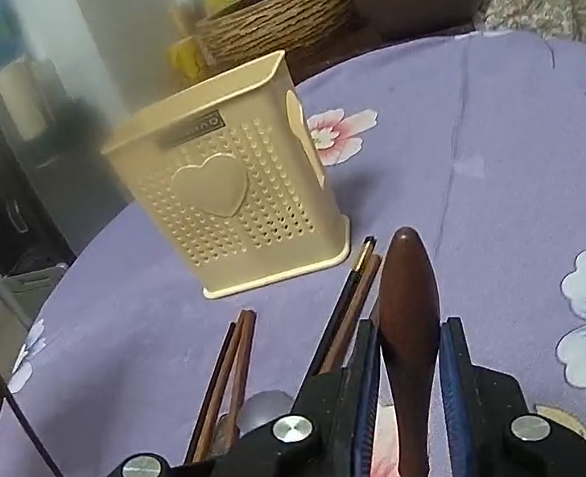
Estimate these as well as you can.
In camera coordinates, the surface at (32, 379) has a depth of 44.8 cm.
The spoon at (410, 333) lies at roughly 11.5 cm from the camera.
The holder at (229, 196) lies at a distance from the spoon at (410, 333) of about 25.6 cm.
Measured from the camera, the holder at (229, 196) is 35.4 cm away.
The surface at (167, 107) appears at a camera distance of 38.6 cm.
Of the pair the surface at (131, 76) and the surface at (411, 90), the one farther out is the surface at (131, 76).
Of the surface at (88, 167) and the surface at (561, 76), the one farther from the camera is the surface at (88, 167).
